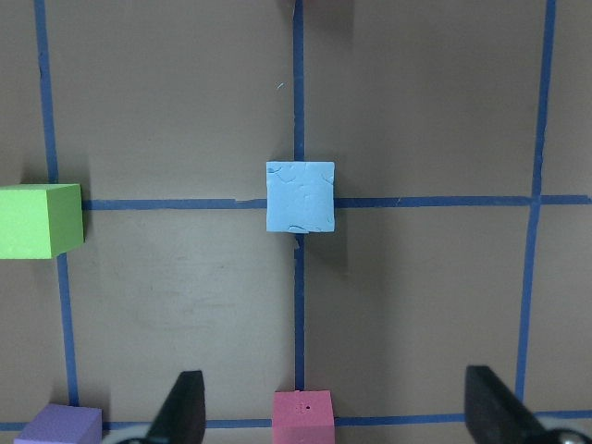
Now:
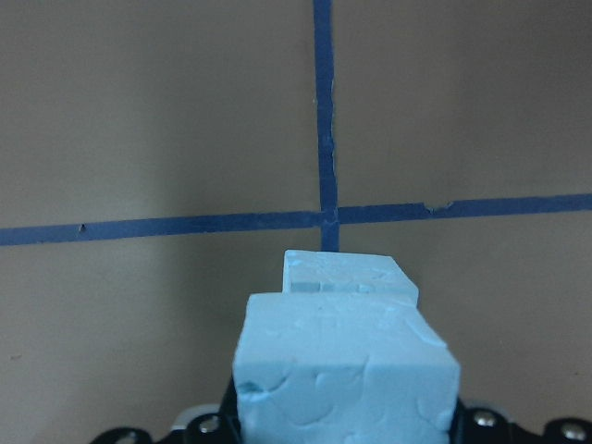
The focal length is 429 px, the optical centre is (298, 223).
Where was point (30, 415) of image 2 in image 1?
[348, 310]
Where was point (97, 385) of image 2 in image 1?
[391, 292]
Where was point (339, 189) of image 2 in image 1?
[542, 184]
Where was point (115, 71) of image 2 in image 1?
[431, 115]
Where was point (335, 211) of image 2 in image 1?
[539, 197]
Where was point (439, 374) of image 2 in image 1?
moved
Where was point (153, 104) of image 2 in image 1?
[448, 134]
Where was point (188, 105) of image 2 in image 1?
[467, 135]
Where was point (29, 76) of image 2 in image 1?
[385, 115]
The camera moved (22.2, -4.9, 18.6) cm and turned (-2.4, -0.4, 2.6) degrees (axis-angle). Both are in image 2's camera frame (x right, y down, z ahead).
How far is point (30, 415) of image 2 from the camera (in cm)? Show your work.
Same point in image 1: (348, 310)
Lens distortion: small
Without the rotation = (348, 310) rotated by (2.4, 0.4, -2.6) degrees = (354, 289)
Shift in x = 354 - 30 = 324 px
Pixels from centre = 354 - 298 = 56 px
Depth = (focal length * move right - pixels from centre * move ahead) / shift = (429 * 22.2 - 56 * 18.6) / 324 = (9523.8 - 1041.6) / 324 = 8482.2 / 324 = 26.2 cm
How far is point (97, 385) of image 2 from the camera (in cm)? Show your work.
Same point in image 1: (391, 292)
Lens distortion: small
Without the rotation = (391, 292) rotated by (2.4, 0.4, -2.6) degrees = (396, 269)
Shift in x = 396 - 97 = 299 px
Pixels from centre = 396 - 298 = 98 px
Depth = (focal length * move right - pixels from centre * move ahead) / shift = (429 * 22.2 - 98 * 18.6) / 299 = (9523.8 - 1822.8) / 299 = 7701 / 299 = 25.8 cm
